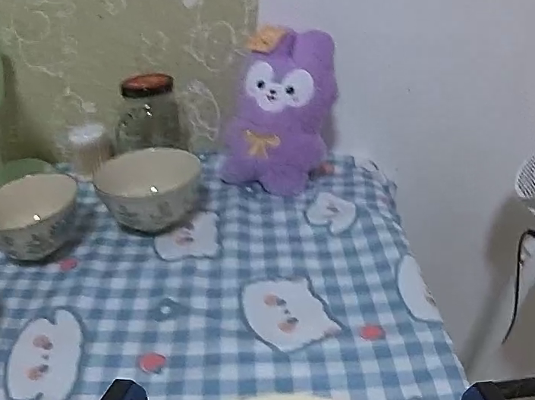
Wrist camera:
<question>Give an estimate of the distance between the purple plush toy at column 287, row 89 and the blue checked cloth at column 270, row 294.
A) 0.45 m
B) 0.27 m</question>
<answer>B</answer>
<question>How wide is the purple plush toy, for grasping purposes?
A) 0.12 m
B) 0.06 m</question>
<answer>A</answer>
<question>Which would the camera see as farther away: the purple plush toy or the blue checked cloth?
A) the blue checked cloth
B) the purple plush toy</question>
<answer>B</answer>
